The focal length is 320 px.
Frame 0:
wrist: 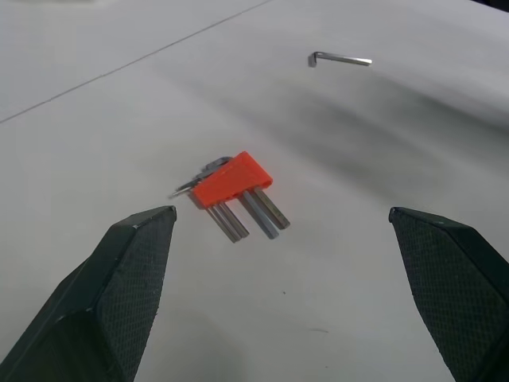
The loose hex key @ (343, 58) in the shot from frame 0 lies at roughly 12.0 in from the camera.
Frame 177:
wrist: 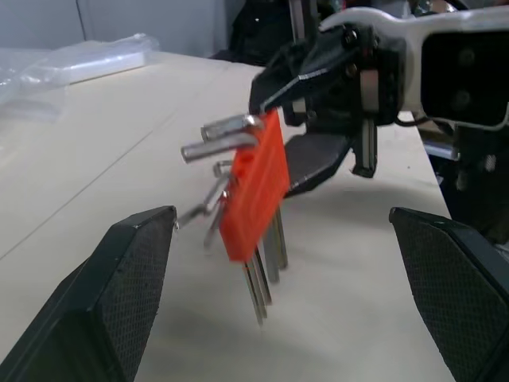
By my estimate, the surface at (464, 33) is 5.0 in from the camera.
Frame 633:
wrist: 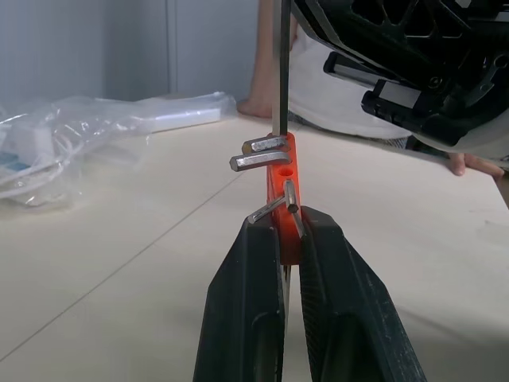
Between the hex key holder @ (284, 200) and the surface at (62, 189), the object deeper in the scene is the surface at (62, 189).
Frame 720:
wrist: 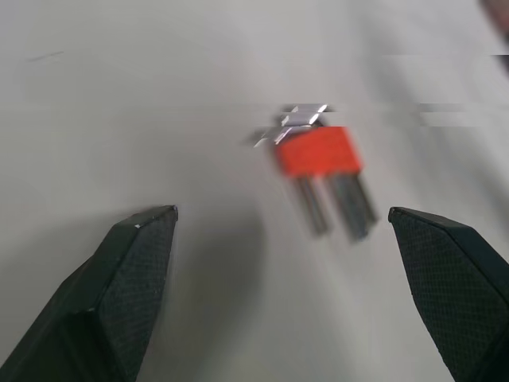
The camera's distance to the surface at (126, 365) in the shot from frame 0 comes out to 2.6 in.
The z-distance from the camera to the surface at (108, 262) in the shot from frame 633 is 11.4 in.
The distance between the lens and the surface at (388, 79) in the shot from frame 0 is 11.3 in.
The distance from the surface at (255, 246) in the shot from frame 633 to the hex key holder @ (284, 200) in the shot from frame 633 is 0.8 in.
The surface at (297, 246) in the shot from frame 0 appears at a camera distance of 6.9 in.
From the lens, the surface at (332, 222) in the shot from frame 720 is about 5.6 in away.
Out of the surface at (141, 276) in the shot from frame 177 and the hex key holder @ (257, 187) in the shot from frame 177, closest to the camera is the surface at (141, 276) in the shot from frame 177.
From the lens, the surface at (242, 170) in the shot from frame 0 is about 7.9 in away.
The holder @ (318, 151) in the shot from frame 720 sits 5.9 in from the camera.
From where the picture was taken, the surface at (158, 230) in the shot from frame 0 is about 3.4 in away.
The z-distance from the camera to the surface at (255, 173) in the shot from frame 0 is 7.9 in.
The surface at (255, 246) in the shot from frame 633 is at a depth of 2.8 in.
